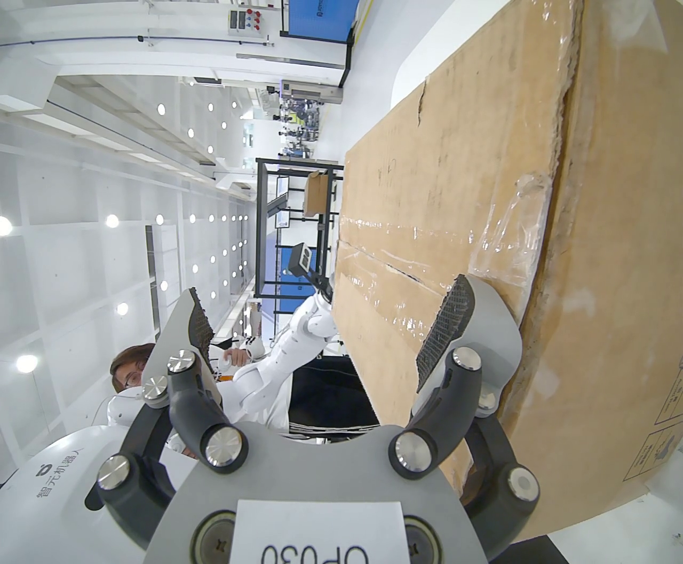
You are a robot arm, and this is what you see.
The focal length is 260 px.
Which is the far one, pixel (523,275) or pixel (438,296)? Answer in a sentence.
That's pixel (438,296).
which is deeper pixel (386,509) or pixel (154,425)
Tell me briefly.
Farther: pixel (154,425)
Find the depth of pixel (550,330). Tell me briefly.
Somewhere near 7.6 centimetres.
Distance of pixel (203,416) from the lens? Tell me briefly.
Maybe 6.5 centimetres.
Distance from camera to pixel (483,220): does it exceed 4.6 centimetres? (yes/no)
yes
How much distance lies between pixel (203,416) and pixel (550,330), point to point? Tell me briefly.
Around 10.4 centimetres, point to point.
